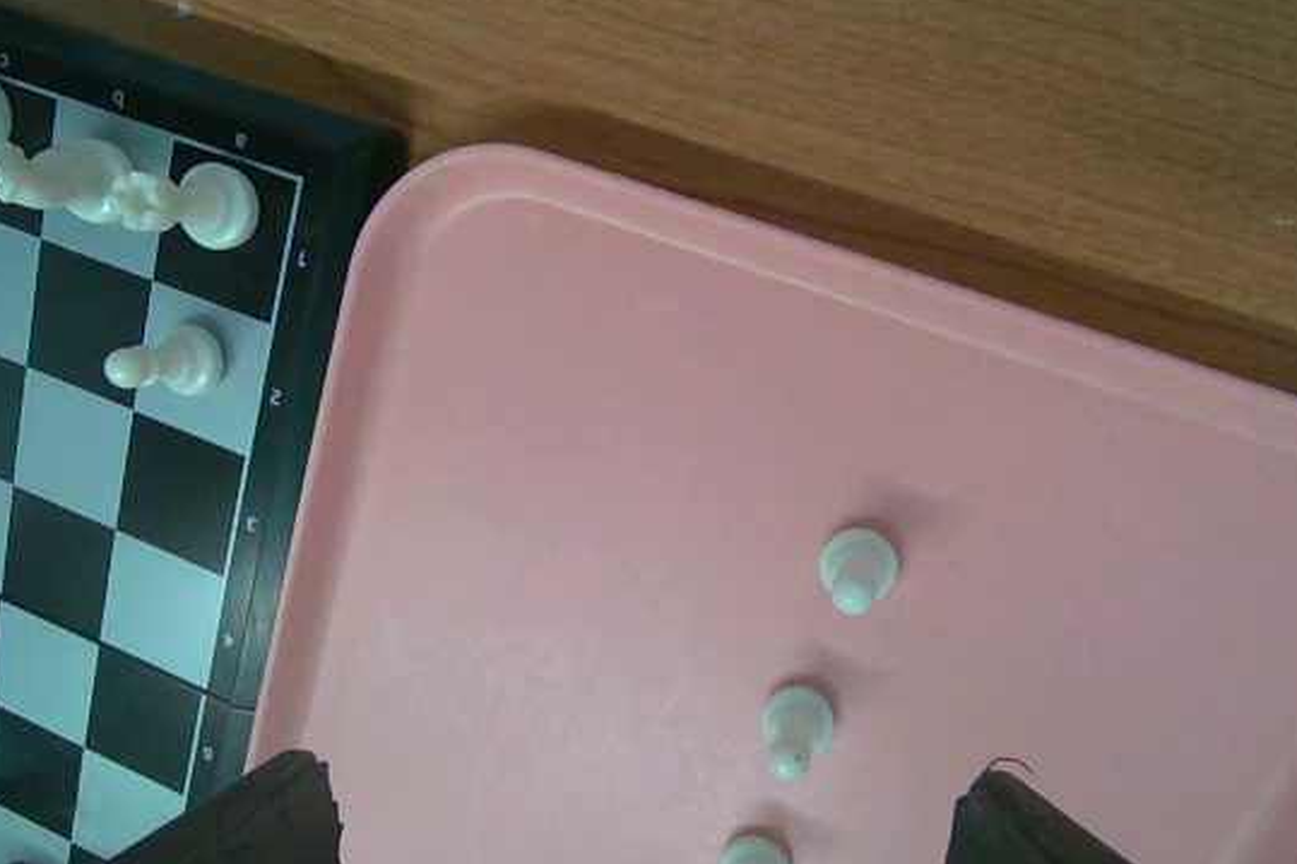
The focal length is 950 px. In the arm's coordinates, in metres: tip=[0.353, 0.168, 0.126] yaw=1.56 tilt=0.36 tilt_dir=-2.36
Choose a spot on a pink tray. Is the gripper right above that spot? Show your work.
Pink tray: at (617, 398)
Going straight down, the gripper lands at: (789, 540)
Gap right in the image ~ -0.038 m
Gap up in the image ~ 0.030 m
Image right, in the arm's axes = (cos(yaw), sin(yaw)) = (cos(1.56), sin(1.56)) = (0.011, 1.000)
Image up, in the arm's axes = (-sin(yaw), cos(yaw)) = (-1.000, 0.011)
Move = gap right * image right + gap up * image up = -0.038 * (0.011, 1.000) + 0.030 * (-1.000, 0.011) = (-0.030, -0.038) m
New position = tip + move = (0.353, 0.168) + (-0.030, -0.038) = (0.323, 0.130) m
Distance to move = sqrt((-0.030)**2 + (-0.038)**2) = 0.048 m
Lined up (within 0.02 m)? 0.048 >= 0.02, so no
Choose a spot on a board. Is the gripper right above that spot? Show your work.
Board: at (80, 533)
Going straight down, the gripper lands at: (789, 540)
Gap right in the image ~ -0.174 m
Gap up in the image ~ -0.007 m
Image right, in the arm's axes = (cos(yaw), sin(yaw)) = (cos(1.56), sin(1.56)) = (0.011, 1.000)
Image up, in the arm's axes = (-sin(yaw), cos(yaw)) = (-1.000, 0.011)
Move = gap right * image right + gap up * image up = -0.174 * (0.011, 1.000) + (-0.007) * (-1.000, 0.011) = (0.005, -0.174) m
New position = tip + move = (0.353, 0.168) + (0.005, -0.174) = (0.358, -0.006) m
Distance to move = sqrt(0.005**2 + (-0.174)**2) = 0.174 m
Lined up (within 0.02 m)? 0.174 >= 0.02, so no
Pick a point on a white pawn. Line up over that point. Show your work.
White pawn: at (184, 362)
Going straight down, the gripper lands at: (789, 540)
Gap right in the image ~ -0.131 m
Gap up in the image ~ 0.037 m
Image right, in the arm's axes = (cos(yaw), sin(yaw)) = (cos(1.56), sin(1.56)) = (0.011, 1.000)
Image up, in the arm's axes = (-sin(yaw), cos(yaw)) = (-1.000, 0.011)
Move = gap right * image right + gap up * image up = -0.131 * (0.011, 1.000) + 0.037 * (-1.000, 0.011) = (-0.038, -0.131) m
New position = tip + move = (0.353, 0.168) + (-0.038, -0.131) = (0.315, 0.037) m
Distance to move = sqrt((-0.038)**2 + (-0.131)**2) = 0.136 m
Lined up to begin with (within 0.02 m)? 0.136 >= 0.02, so no
